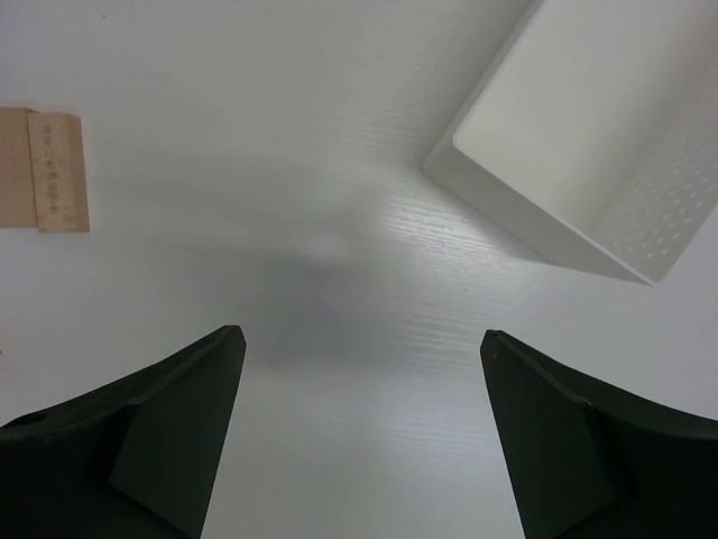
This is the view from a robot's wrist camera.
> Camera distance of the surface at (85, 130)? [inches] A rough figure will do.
11 inches
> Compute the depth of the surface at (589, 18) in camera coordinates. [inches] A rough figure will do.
11 inches
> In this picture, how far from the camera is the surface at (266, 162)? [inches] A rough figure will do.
11 inches
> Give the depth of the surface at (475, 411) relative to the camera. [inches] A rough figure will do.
12 inches
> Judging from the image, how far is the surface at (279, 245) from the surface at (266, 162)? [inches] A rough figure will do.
2 inches
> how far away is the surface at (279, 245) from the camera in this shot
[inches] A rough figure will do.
12 inches
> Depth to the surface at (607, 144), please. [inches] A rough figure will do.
12 inches
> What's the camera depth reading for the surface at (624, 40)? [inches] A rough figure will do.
11 inches
